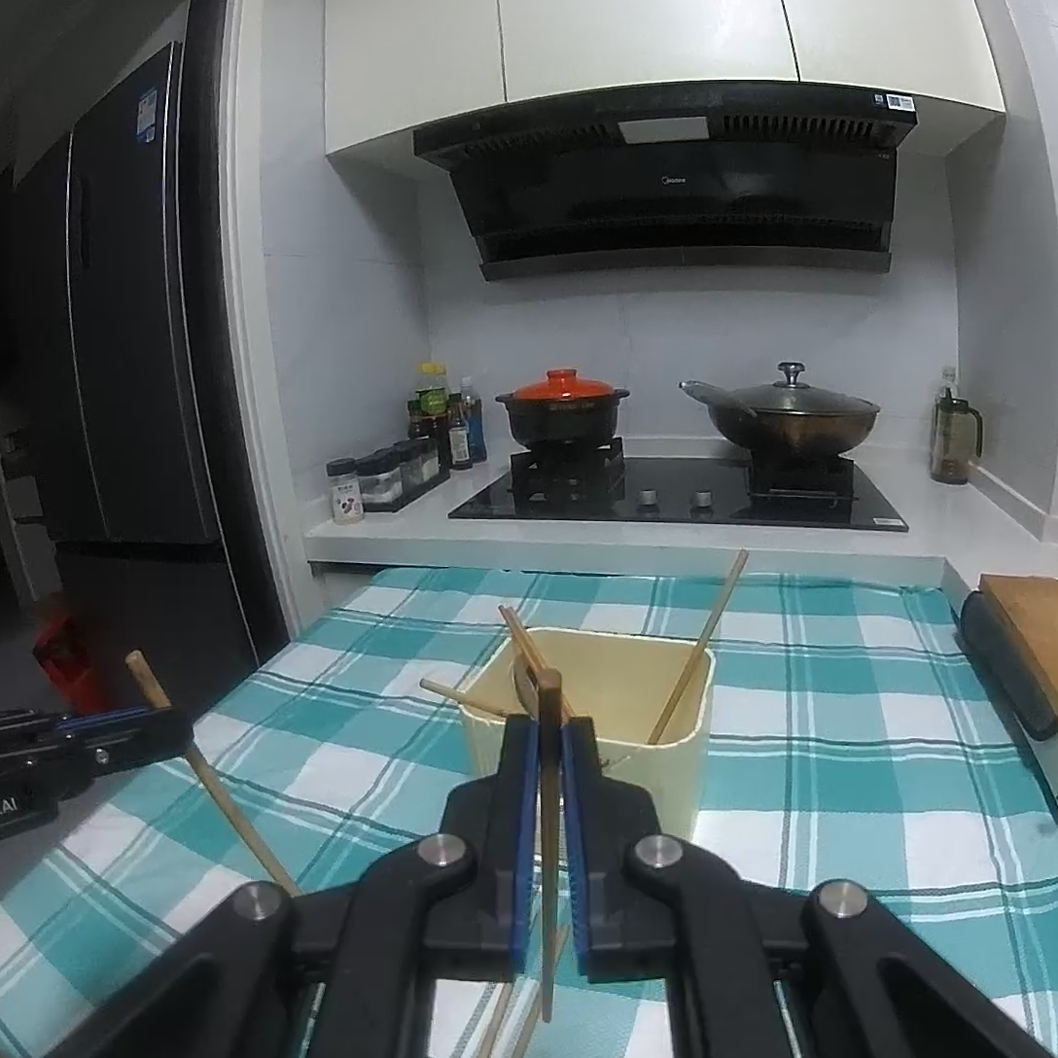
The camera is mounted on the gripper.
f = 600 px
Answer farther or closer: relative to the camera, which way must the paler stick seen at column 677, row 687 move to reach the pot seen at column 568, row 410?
farther

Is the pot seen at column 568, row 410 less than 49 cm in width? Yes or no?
yes

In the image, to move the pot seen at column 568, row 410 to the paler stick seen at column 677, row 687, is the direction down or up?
down

